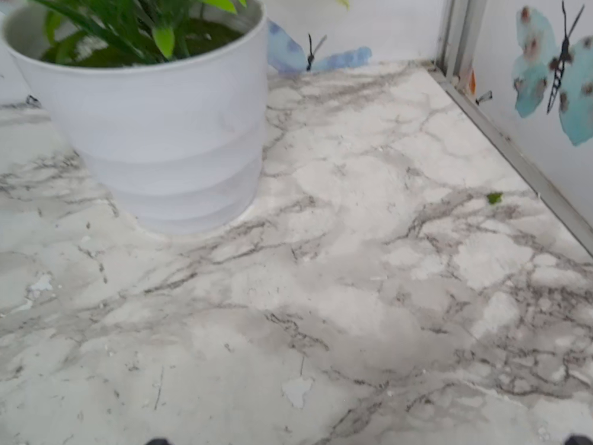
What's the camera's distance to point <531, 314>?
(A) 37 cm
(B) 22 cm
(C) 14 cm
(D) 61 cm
(B)
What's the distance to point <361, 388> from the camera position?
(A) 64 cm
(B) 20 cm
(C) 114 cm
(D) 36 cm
(B)
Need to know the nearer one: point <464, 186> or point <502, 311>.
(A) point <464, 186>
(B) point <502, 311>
(B)
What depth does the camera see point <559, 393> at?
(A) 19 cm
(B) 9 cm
(A)
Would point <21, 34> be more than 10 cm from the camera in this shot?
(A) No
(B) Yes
(B)
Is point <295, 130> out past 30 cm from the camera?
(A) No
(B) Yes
(B)
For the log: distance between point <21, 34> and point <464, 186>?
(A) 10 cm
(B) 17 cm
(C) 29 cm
(C)
